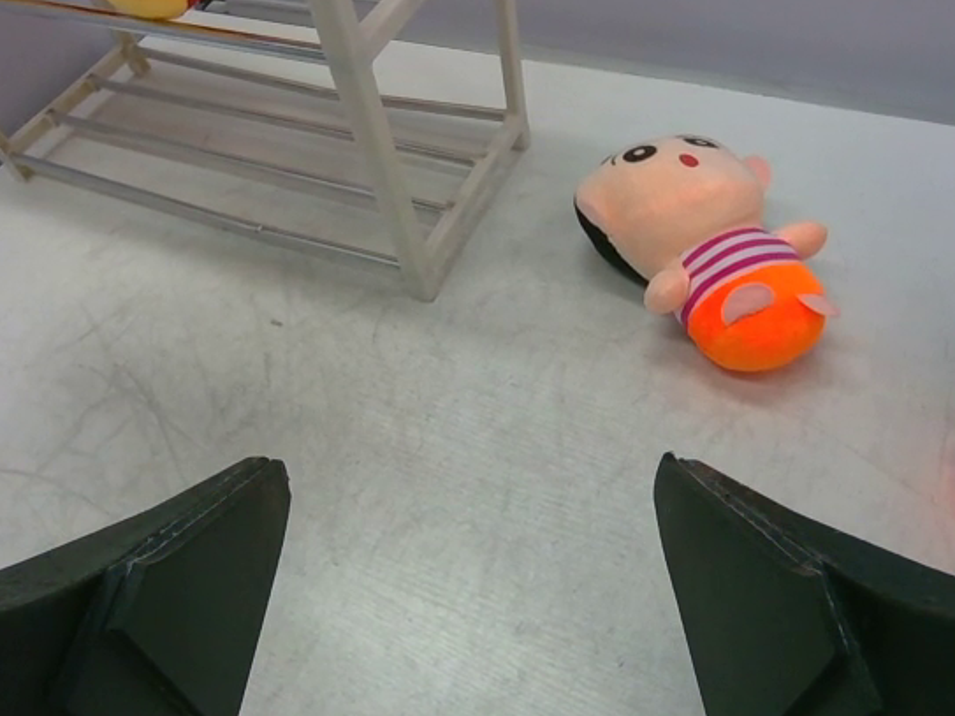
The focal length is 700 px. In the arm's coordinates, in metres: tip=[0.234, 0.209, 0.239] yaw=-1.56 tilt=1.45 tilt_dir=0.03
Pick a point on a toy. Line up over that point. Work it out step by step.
Toy: pixel (672, 210)
Where the gripper would land: (542, 675)
Gap right in the image ~ 0.097 m
Gap up in the image ~ 0.241 m
Image right, in the arm's axes = (cos(yaw), sin(yaw)) = (cos(-1.56), sin(-1.56)) = (0.011, -1.000)
Image up, in the arm's axes = (-sin(yaw), cos(yaw)) = (1.000, 0.011)
Move = gap right * image right + gap up * image up = 0.097 * (0.011, -1.000) + 0.241 * (1.000, 0.011) = (0.242, -0.094) m
Goal = tip + move = (0.234, 0.209) + (0.242, -0.094) = (0.476, 0.115) m
Distance to move = sqrt(0.242**2 + (-0.094)**2) = 0.260 m
Lined up before moving (within 0.02 m)? 0.260 >= 0.02, so no
